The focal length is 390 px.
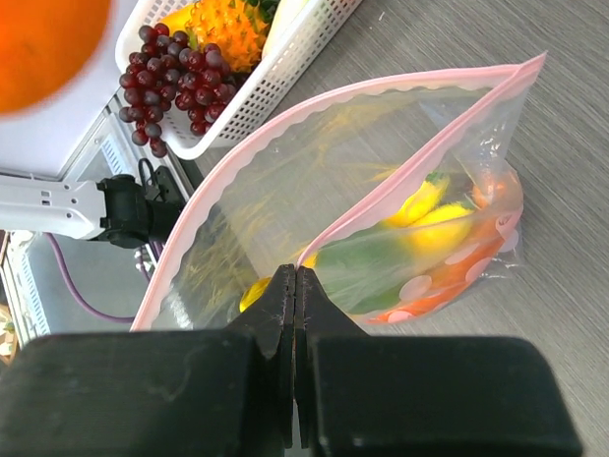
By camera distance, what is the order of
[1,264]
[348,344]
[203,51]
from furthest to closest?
[1,264] > [203,51] > [348,344]

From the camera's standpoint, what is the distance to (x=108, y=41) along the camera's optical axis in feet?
2.106

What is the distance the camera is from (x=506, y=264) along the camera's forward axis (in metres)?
0.377

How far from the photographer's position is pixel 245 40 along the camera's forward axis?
18.73 inches

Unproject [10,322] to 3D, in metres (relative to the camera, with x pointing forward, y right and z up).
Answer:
(0.874, -0.675, -0.217)

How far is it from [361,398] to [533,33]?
46.1 cm

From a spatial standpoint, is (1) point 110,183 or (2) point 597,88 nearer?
(2) point 597,88

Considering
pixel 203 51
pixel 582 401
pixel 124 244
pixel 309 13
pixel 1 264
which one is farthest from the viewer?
pixel 1 264

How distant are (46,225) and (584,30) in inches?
23.33

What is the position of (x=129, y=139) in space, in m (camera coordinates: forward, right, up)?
(0.693, -0.317, 0.162)

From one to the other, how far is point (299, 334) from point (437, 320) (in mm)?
361

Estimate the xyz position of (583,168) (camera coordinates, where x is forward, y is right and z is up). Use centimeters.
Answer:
(35.0, 25.7, 5.5)

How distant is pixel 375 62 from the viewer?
1.518ft

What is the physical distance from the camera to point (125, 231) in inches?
19.57

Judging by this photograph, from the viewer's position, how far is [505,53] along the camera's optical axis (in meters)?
0.392

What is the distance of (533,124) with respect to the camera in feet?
1.225

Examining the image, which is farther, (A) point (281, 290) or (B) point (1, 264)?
(B) point (1, 264)

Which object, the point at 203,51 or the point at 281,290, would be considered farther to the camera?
the point at 203,51

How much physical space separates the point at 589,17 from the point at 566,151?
0.127m

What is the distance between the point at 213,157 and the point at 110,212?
17.3cm

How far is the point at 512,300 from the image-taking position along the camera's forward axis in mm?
372

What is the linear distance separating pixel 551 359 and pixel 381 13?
421 mm

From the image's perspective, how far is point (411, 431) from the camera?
0.099ft
